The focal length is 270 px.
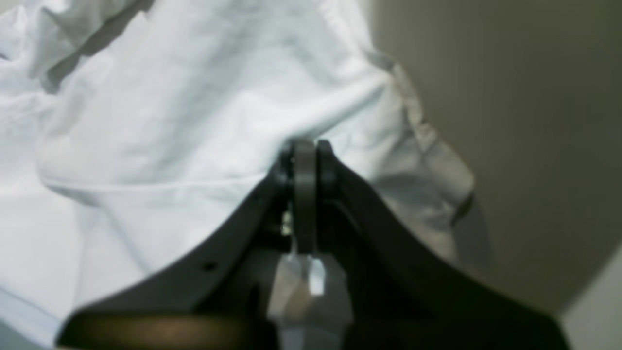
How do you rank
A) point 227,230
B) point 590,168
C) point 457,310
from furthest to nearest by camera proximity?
1. point 590,168
2. point 227,230
3. point 457,310

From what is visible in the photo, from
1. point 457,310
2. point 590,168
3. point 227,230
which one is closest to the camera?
point 457,310

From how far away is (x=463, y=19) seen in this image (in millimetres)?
125

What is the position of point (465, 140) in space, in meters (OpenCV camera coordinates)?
(0.074, -0.017, 0.128)

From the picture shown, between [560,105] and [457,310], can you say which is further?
[560,105]

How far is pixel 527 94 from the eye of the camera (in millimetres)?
121

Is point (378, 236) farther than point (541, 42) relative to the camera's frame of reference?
No

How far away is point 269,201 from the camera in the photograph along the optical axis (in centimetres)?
8.4

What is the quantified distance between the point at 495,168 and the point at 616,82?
59 mm

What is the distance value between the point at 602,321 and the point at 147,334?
0.18 metres

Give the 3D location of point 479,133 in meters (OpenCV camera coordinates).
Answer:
(0.080, -0.020, 0.127)

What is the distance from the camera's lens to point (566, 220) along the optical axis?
12.1 cm

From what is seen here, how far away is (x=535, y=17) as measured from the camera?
11.8 cm

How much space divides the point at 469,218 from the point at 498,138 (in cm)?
4.0

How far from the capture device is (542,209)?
12.3 centimetres

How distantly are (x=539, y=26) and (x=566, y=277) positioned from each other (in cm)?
11.6

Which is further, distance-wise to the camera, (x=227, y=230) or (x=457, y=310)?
(x=227, y=230)

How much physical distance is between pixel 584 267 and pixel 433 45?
0.12 metres

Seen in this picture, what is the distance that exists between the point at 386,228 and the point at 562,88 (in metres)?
0.12

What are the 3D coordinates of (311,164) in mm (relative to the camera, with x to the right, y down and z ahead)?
(0, -4, 95)

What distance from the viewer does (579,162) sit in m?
0.12

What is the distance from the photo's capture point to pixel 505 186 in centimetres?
12.6

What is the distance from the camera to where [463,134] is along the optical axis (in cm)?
12.8
